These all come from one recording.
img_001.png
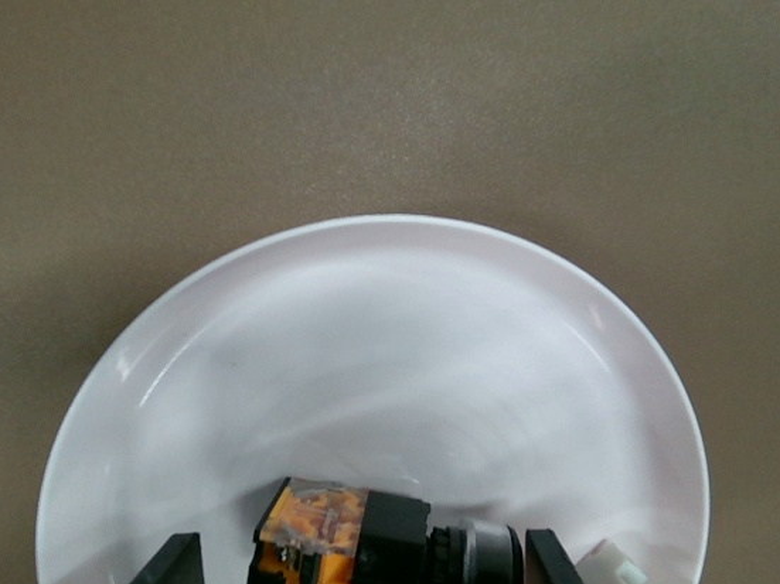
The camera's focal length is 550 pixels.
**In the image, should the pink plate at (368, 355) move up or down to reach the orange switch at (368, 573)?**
Down.

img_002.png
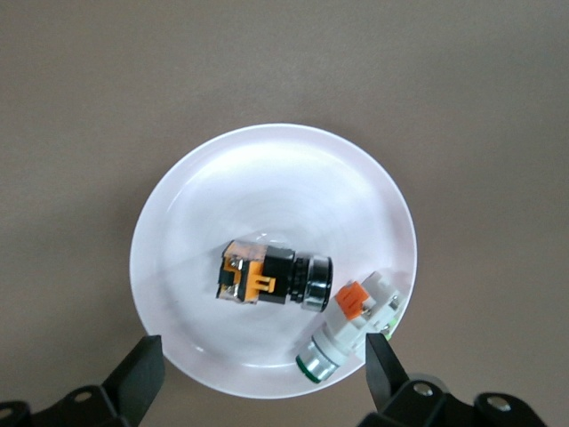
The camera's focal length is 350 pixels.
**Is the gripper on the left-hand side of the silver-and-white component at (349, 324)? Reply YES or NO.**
YES.

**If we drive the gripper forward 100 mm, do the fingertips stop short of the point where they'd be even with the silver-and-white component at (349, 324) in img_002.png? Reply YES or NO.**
NO.

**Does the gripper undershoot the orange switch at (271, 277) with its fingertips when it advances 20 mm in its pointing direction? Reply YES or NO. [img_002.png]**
YES.

